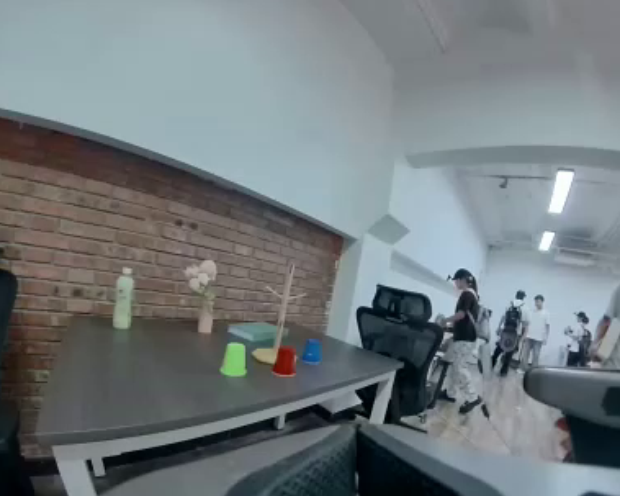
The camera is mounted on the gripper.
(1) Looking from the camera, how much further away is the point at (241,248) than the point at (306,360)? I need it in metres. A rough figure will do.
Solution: 0.5 meters
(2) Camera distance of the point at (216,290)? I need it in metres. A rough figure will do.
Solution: 1.3 meters
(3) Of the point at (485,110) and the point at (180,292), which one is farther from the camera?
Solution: the point at (485,110)
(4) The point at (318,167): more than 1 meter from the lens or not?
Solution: yes
